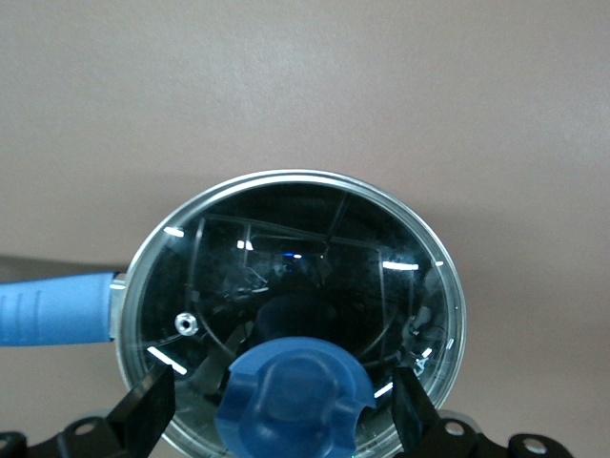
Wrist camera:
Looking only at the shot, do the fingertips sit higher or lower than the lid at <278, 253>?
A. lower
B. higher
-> A
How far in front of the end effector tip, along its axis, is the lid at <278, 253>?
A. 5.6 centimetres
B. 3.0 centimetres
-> B
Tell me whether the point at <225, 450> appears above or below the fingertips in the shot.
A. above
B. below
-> B
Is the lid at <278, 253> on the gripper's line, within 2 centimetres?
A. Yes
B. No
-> B
